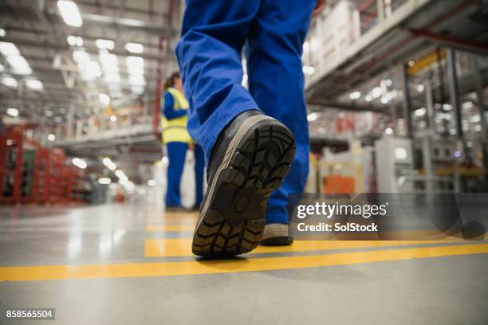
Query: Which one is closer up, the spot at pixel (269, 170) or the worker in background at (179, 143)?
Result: The spot at pixel (269, 170)
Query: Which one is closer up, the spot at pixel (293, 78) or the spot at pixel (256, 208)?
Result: The spot at pixel (256, 208)
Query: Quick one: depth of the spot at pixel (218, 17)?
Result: 1.80 m
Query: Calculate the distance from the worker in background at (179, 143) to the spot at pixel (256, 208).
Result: 3.52 m
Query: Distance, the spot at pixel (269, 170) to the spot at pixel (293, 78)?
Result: 0.63 m
